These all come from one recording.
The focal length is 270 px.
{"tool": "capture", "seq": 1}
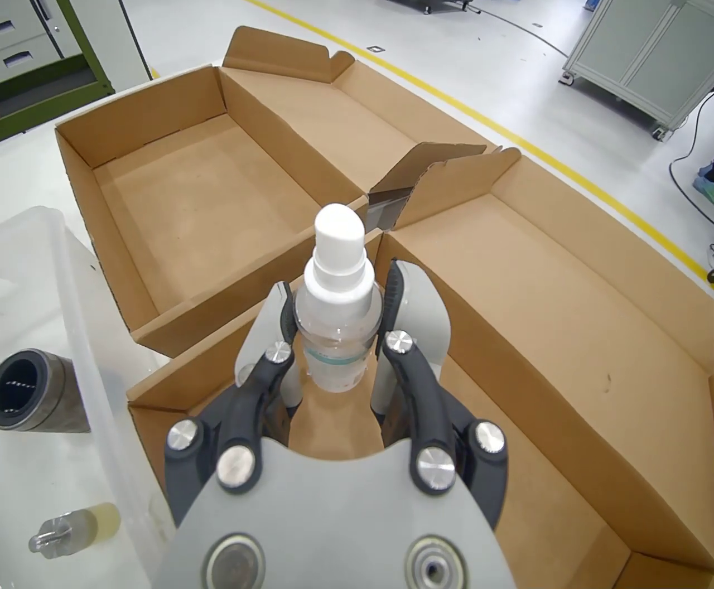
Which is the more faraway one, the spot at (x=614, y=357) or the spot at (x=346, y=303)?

the spot at (x=614, y=357)

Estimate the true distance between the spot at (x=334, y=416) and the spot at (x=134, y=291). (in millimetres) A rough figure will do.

197 mm

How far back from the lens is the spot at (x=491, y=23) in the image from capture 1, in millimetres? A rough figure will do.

2326 mm

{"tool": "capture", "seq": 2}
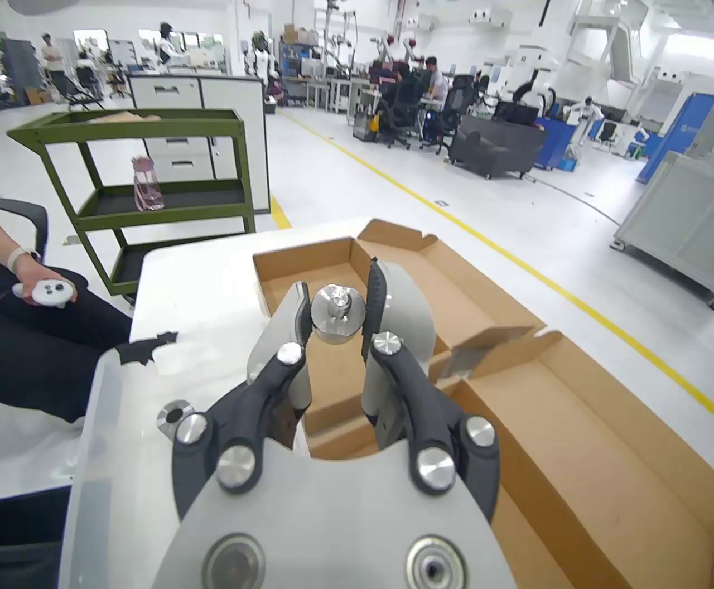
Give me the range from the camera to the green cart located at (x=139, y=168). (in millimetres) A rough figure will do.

1049 mm

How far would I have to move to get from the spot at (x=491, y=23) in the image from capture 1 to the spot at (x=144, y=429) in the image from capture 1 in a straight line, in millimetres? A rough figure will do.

3702 mm

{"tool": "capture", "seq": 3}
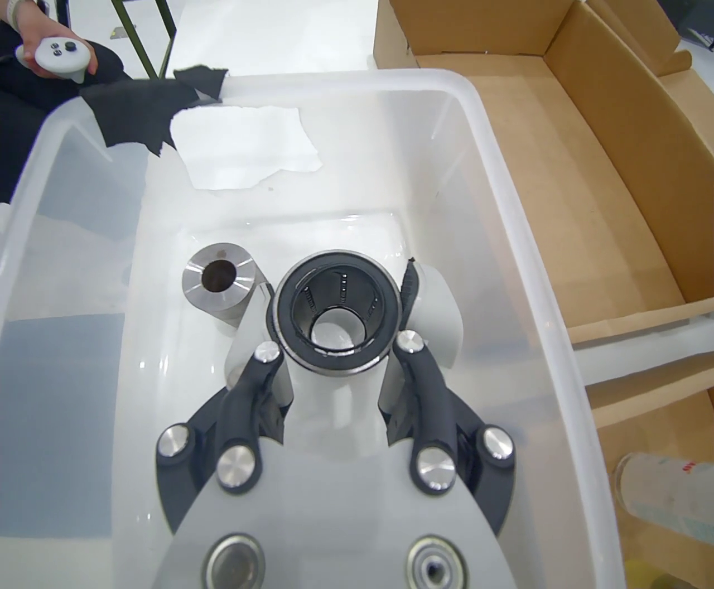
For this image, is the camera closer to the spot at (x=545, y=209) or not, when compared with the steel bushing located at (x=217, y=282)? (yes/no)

no

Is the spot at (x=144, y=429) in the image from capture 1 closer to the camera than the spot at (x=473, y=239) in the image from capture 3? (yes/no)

no

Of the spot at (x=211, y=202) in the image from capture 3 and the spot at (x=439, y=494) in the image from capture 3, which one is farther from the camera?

the spot at (x=211, y=202) in the image from capture 3

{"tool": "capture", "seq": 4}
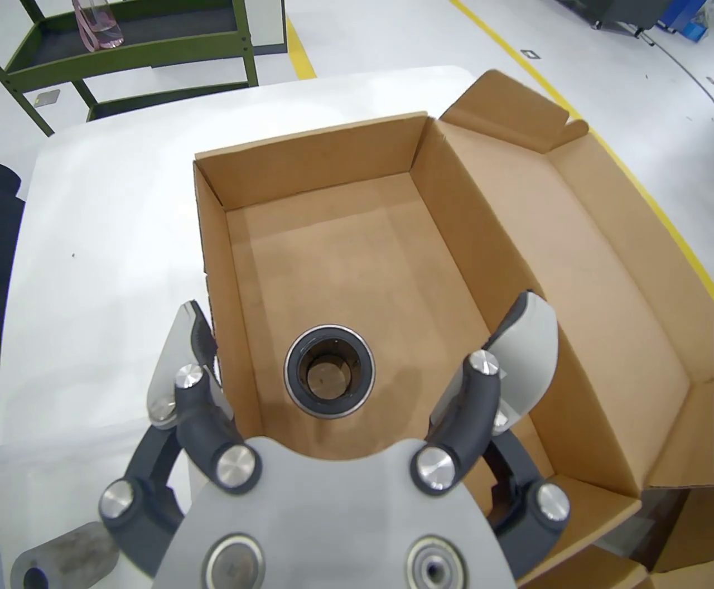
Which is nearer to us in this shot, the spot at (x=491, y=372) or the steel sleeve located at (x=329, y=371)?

the spot at (x=491, y=372)

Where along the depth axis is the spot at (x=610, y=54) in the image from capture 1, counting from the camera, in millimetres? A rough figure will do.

1448 mm

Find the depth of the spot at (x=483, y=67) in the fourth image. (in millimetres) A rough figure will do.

1422 mm

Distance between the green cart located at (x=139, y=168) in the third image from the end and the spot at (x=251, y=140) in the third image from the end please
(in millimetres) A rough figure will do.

862 mm

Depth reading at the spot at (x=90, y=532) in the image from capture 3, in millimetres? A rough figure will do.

130 mm

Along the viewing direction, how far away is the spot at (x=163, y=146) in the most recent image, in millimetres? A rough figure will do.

301 mm

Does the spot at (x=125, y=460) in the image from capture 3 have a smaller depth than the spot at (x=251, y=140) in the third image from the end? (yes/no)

yes

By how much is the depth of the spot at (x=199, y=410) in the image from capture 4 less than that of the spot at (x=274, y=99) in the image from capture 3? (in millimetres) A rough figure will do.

47 mm

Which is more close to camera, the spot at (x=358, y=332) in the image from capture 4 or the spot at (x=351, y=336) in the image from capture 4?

the spot at (x=351, y=336) in the image from capture 4

